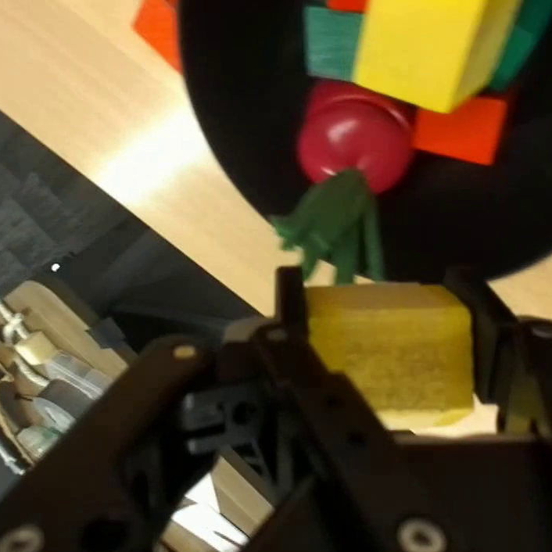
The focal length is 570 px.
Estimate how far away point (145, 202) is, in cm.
41.2
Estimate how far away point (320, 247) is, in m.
0.196
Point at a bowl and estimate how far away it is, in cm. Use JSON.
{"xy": [482, 217], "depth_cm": 23.1}
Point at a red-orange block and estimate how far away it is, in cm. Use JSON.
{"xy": [458, 135], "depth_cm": 23.0}
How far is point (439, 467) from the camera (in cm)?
8.8
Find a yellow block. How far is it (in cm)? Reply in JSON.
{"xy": [430, 40], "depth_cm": 17.7}
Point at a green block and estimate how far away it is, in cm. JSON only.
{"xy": [333, 26], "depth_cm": 22.9}
